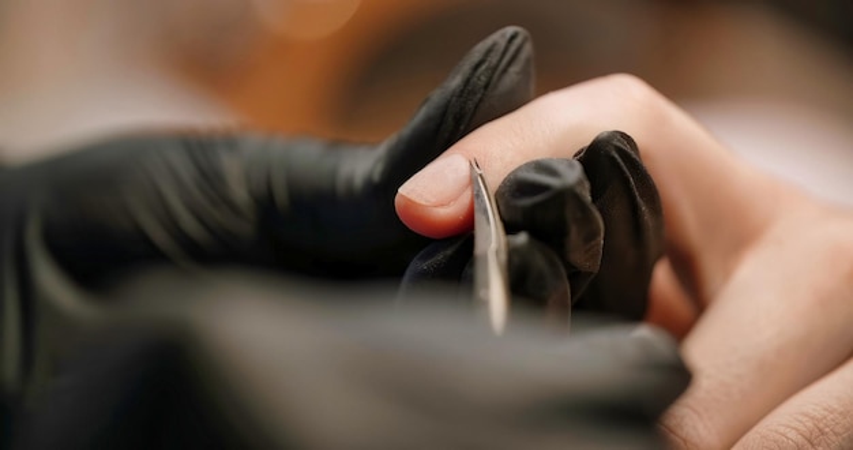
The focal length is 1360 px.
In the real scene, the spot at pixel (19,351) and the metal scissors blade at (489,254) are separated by 16.2 cm, point to point.
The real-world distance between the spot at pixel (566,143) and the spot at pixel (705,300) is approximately 7.8 cm.
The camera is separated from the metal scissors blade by 25.1 cm.
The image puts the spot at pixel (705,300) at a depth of 35.7 cm.
